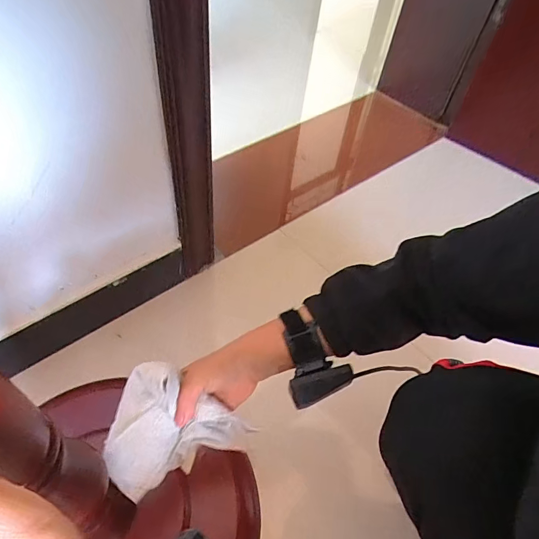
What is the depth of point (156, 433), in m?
0.397
